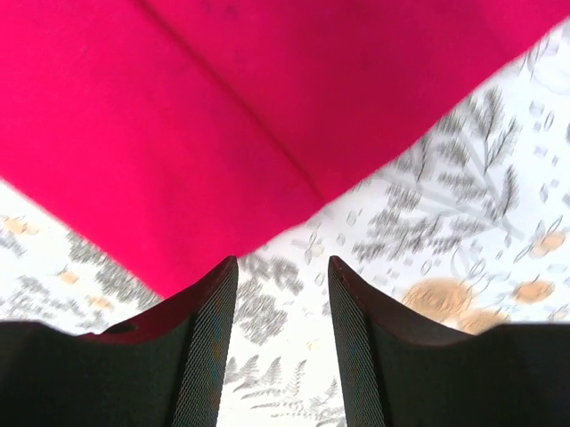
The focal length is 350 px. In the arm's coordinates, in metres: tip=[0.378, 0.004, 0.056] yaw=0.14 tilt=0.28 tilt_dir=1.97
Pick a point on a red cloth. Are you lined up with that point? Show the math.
Red cloth: pixel (183, 129)
Spot straight below the gripper: (289, 205)
Error right in the picture ≈ -0.051 m
Error up in the picture ≈ 0.041 m
Picture right, in the arm's axes = (cos(yaw), sin(yaw)) = (cos(0.14), sin(0.14)) = (0.990, 0.140)
Picture up, in the arm's axes = (-sin(yaw), cos(yaw)) = (-0.140, 0.990)
Move = error right × picture right + error up × picture up = -0.051 × (0.990, 0.140) + 0.041 × (-0.140, 0.990) = (-0.056, 0.033) m
New position = tip + move = (0.378, 0.004) + (-0.056, 0.033) = (0.322, 0.037) m
Length of the move = √((-0.056)² + 0.033²) = 0.065 m
Lined up (within 0.02 m)? 0.065 ≥ 0.02, so no
